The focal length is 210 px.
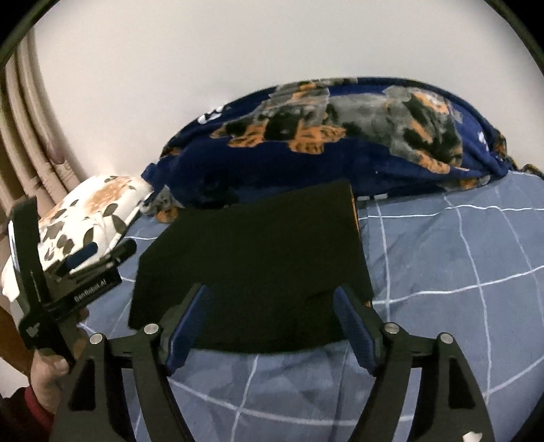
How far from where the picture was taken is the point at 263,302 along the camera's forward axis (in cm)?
20.6

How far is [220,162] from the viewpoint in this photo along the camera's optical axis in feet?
1.037

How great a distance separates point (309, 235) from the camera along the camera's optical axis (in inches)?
9.13

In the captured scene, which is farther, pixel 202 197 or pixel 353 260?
pixel 202 197

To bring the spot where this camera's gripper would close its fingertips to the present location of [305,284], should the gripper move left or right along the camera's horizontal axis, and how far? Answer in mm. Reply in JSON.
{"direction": "right", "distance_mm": 33}

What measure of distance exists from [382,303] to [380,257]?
58mm

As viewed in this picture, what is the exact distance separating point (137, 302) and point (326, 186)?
11.92 inches

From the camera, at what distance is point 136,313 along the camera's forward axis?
0.230 metres

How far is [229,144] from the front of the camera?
0.317 metres

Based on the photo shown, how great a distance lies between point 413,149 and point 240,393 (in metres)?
0.354

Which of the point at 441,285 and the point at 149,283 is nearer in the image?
the point at 441,285

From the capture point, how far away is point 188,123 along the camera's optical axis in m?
0.442

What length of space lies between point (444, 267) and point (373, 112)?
0.225 metres

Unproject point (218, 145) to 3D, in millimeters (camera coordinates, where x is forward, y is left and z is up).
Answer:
(327, 88, 146)

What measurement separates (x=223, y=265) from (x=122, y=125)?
58.0 cm

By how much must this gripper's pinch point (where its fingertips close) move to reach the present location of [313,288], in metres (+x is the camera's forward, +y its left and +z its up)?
(0.065, -0.041, -0.019)

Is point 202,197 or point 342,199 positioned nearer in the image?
point 342,199

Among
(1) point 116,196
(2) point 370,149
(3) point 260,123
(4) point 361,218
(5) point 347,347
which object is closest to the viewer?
(5) point 347,347

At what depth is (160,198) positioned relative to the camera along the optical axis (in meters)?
0.393

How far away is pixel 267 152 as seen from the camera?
0.287m

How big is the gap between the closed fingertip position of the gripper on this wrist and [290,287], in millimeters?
81

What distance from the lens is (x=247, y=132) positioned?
0.310 m

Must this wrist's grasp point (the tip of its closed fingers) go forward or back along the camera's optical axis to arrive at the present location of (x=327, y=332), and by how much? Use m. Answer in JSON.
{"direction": "forward", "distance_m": 0.034}

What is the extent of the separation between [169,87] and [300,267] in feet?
1.654

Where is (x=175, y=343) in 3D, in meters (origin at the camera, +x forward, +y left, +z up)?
(0.068, 0.037, -0.044)

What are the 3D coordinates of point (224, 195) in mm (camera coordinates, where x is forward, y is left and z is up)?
(335, 75, 59)

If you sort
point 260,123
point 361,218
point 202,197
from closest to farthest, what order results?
1. point 361,218
2. point 260,123
3. point 202,197
